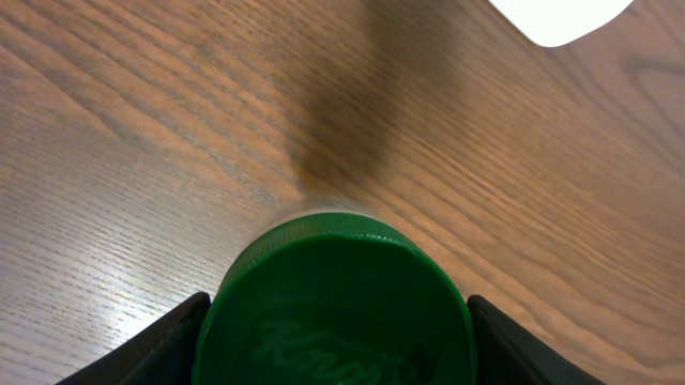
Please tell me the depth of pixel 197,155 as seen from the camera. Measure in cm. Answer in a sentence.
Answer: The photo places pixel 197,155 at a depth of 21.9 centimeters.
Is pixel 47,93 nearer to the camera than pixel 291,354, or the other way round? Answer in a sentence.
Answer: The nearer to the camera, of pixel 291,354 and pixel 47,93, is pixel 291,354.
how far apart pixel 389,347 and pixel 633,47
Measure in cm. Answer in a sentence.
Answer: The real-world distance between pixel 389,347 and pixel 633,47 is approximately 36.0 centimeters.
